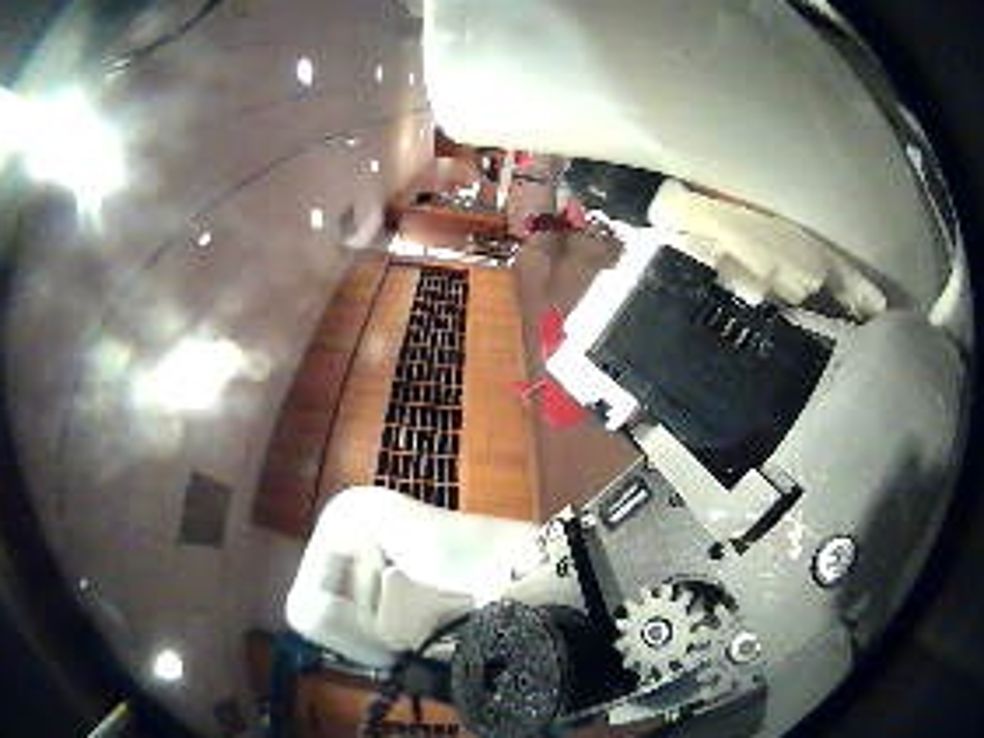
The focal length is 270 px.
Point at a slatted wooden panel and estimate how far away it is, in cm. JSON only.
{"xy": [425, 389], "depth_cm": 311.6}
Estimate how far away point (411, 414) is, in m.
2.89
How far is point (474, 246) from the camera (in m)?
4.75
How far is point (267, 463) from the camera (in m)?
2.08
